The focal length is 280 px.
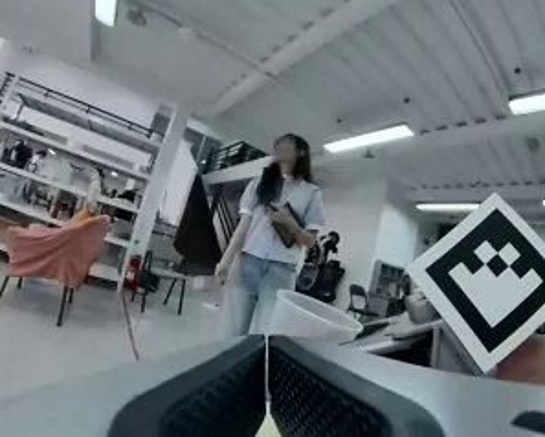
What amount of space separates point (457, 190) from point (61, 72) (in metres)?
9.984

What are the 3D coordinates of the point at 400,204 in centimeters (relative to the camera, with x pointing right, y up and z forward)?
(245.2, 24.8, 501.7)

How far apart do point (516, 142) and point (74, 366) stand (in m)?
4.802

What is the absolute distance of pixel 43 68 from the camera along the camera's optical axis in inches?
218.98

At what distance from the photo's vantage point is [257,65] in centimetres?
285.1

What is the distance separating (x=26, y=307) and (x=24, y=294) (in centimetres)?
27.4

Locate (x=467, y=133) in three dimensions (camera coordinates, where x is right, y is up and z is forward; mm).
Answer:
(2338, 1000, 2844)

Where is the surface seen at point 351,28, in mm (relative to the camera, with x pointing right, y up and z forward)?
(688, 1627, 2036)

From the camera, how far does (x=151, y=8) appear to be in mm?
2034

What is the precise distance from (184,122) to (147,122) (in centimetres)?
473.6

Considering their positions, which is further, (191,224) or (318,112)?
(191,224)

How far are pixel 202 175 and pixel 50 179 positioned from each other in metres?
4.406

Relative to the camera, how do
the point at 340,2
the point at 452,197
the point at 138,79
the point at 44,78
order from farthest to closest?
1. the point at 44,78
2. the point at 452,197
3. the point at 138,79
4. the point at 340,2

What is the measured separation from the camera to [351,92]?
9.647 feet

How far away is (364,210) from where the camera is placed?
16.514 ft

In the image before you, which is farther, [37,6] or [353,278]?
[353,278]

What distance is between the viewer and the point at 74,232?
1.728m

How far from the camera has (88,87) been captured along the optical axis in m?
6.489

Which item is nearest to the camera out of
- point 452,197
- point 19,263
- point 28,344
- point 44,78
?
point 28,344

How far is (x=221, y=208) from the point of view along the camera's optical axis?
724.2cm

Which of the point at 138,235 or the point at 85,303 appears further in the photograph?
the point at 138,235

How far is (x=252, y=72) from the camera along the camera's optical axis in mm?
2961

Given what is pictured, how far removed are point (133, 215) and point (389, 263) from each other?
4383 mm
